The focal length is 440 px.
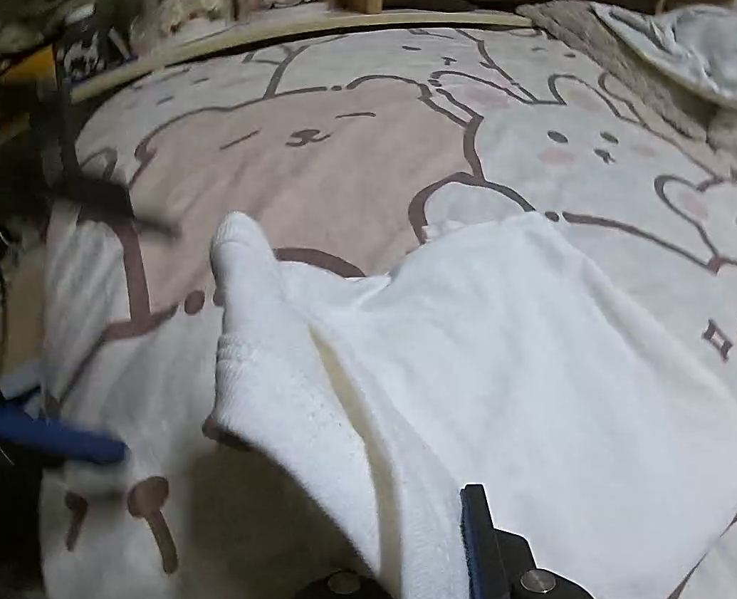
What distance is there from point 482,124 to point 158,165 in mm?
352

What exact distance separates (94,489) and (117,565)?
0.044m

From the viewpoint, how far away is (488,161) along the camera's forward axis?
412 millimetres

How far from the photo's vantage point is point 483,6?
835 millimetres

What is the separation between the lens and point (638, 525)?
151mm

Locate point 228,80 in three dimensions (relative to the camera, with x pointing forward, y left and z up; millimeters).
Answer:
(549, 204, 316)

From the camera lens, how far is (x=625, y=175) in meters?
0.449

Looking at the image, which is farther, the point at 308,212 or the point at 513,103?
the point at 513,103

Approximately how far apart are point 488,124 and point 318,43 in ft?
1.165

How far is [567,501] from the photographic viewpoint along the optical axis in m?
0.155

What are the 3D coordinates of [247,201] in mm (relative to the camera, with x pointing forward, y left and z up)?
(338, 97, 80)

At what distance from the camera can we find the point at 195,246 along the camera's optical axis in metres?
0.303

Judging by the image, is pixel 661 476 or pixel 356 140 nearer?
pixel 661 476

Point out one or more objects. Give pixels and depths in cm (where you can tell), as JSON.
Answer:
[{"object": "white garment", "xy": [505, 380]}, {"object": "cartoon-bear duvet", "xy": [305, 138], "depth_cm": 41.4}]

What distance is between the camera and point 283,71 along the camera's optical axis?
55.6 centimetres

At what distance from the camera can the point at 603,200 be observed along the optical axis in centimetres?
39.7

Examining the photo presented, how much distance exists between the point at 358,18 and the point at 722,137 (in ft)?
2.131

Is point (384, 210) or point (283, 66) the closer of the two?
point (384, 210)
